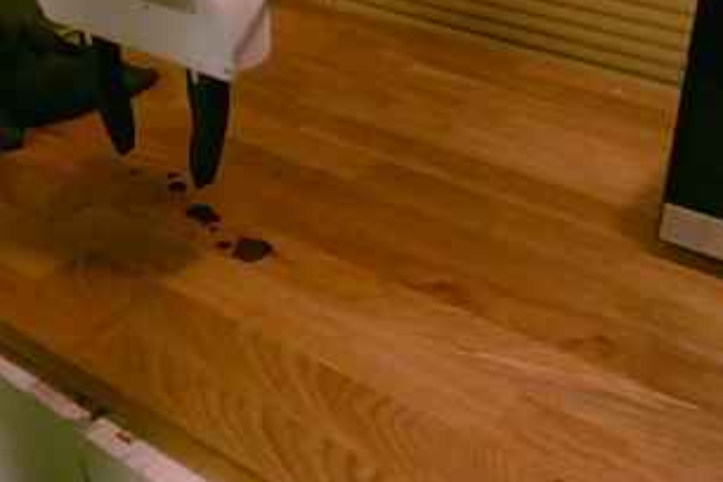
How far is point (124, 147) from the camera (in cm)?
70.5
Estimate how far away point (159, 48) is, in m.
0.612
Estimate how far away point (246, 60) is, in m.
0.579
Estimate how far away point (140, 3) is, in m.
0.605
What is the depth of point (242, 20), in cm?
56.8
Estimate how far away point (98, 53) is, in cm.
66.8
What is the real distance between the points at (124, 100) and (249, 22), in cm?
16.5
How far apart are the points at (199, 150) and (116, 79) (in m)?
0.095
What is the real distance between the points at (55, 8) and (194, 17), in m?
0.147
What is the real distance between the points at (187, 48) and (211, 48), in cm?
2.2
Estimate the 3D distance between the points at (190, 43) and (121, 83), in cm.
11.8
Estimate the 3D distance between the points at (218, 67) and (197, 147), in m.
0.078
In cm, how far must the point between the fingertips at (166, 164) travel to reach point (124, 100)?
5.7
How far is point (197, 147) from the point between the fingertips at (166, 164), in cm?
6.0
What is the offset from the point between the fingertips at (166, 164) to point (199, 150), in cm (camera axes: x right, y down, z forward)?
3.4, -0.8, -5.0
